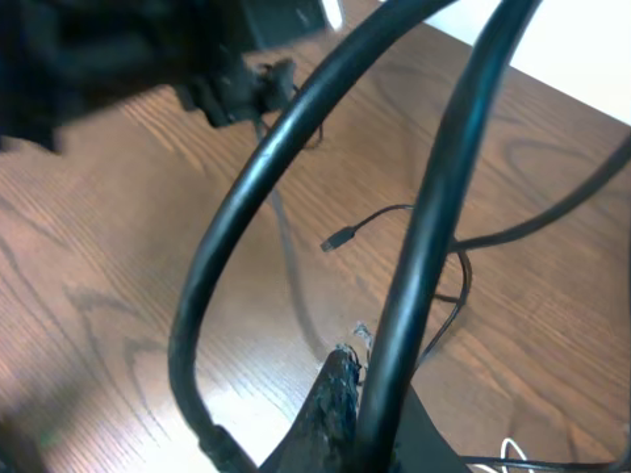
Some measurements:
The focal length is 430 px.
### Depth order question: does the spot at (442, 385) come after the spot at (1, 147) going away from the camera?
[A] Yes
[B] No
[A]

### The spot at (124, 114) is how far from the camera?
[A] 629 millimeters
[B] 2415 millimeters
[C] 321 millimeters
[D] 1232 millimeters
[A]

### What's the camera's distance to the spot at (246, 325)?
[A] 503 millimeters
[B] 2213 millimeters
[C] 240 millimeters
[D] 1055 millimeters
[A]

